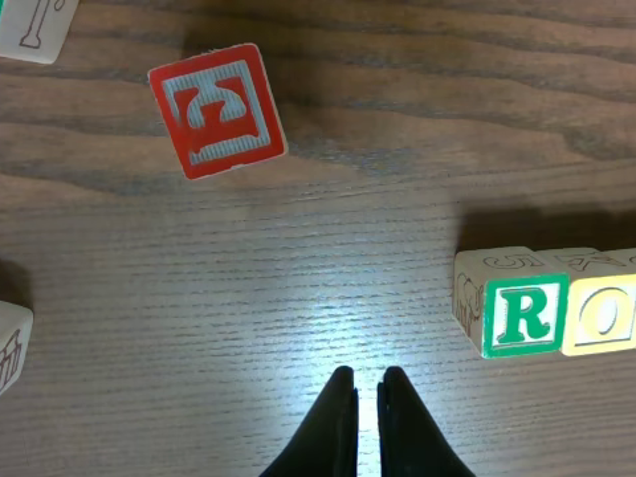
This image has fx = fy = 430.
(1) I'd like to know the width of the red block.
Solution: 0.029 m
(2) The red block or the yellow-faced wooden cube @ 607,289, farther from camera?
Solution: The yellow-faced wooden cube
